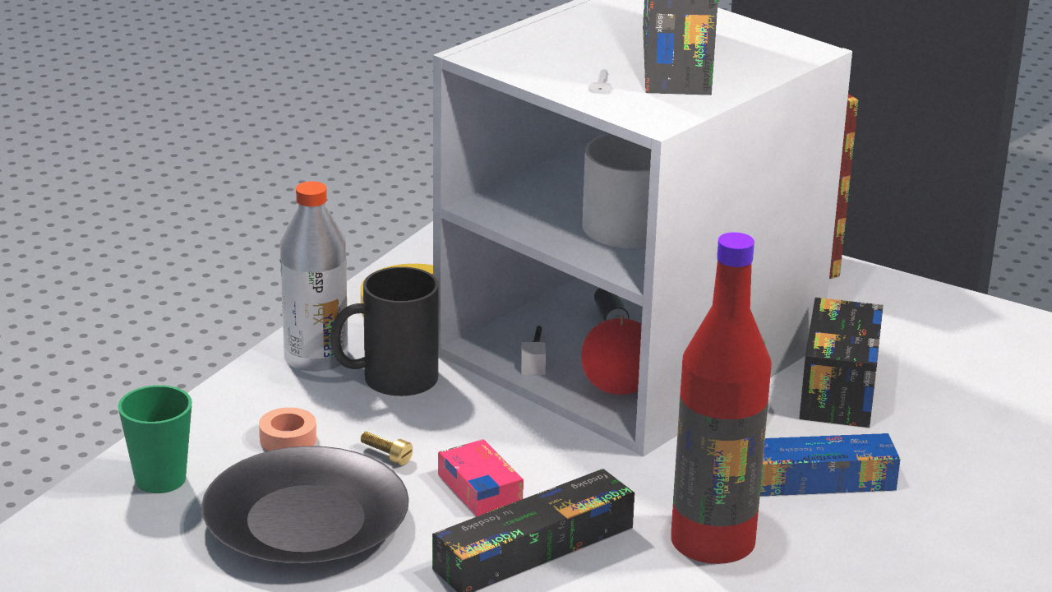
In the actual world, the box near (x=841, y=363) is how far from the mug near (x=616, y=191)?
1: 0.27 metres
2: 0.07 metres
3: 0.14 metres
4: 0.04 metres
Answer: 1
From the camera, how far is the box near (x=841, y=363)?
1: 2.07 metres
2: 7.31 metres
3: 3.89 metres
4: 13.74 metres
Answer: 1
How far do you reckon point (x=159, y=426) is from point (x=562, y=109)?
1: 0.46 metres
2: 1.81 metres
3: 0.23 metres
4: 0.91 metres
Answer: 1
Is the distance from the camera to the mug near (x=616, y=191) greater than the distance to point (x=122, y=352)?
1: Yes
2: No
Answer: 2
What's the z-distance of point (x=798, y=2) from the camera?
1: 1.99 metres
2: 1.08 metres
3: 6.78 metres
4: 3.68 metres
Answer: 4
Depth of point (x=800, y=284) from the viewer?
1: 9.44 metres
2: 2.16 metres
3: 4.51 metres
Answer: 2
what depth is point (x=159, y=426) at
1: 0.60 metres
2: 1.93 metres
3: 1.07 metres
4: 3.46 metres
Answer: 2
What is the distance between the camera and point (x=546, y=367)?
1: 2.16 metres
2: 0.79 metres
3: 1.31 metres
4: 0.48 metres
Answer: 1
